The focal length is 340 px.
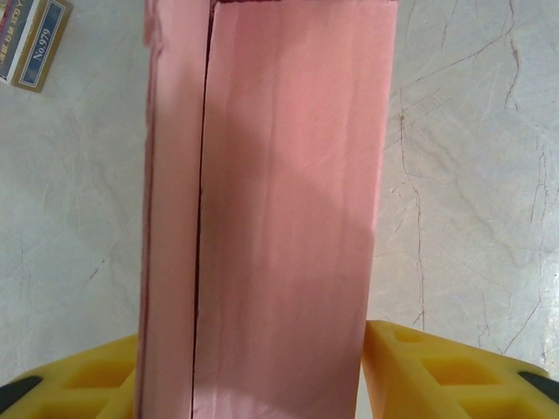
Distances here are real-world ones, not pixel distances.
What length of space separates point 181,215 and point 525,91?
16.6cm

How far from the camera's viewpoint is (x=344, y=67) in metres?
0.070

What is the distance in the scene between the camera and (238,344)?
7.6cm

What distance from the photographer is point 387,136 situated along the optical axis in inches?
6.57

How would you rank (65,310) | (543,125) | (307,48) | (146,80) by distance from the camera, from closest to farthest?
1. (307,48)
2. (543,125)
3. (146,80)
4. (65,310)

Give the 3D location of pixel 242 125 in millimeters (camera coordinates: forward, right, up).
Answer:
(72, -7, 18)

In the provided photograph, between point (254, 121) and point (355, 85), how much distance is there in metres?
0.022

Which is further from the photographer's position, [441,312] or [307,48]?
[441,312]

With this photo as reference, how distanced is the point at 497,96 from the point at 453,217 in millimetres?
58

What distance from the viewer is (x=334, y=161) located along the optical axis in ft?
0.236

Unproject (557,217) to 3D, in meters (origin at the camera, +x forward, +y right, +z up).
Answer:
(0.152, 0.127, -0.003)

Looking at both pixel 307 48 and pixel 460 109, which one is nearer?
pixel 307 48

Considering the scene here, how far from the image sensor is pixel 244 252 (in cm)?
7.4

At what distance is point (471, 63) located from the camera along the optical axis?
15.6cm

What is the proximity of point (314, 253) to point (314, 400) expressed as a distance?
0.111 ft

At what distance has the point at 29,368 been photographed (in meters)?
0.234

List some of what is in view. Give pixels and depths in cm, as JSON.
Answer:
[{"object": "small printed card packet", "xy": [31, 39], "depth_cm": 19.5}, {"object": "box", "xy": [279, 219], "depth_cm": 7.3}, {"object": "marble-look table", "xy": [472, 175], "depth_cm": 15.9}]

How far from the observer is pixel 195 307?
0.248 feet
